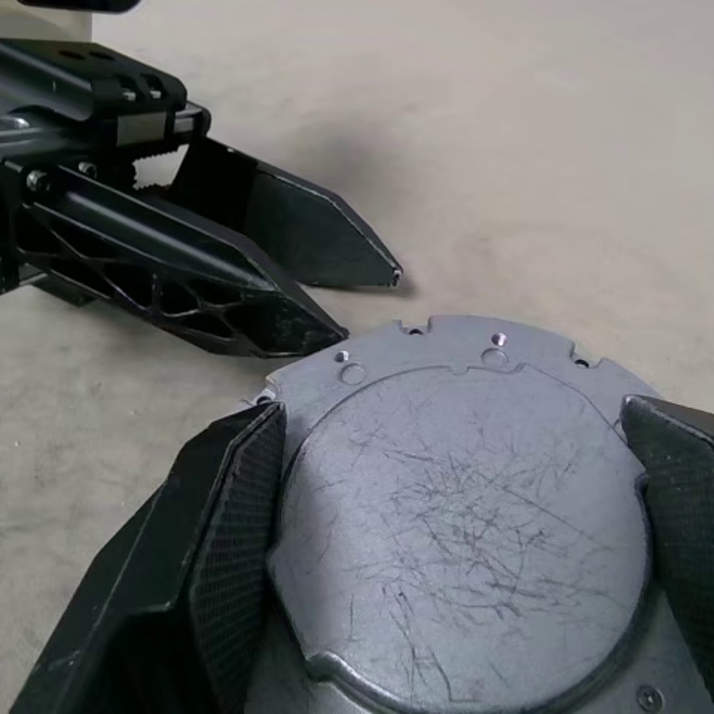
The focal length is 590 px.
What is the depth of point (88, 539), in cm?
11.5
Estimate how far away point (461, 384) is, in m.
0.105
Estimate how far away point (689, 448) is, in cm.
7.9
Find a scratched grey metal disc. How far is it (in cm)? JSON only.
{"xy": [460, 551], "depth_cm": 8.3}
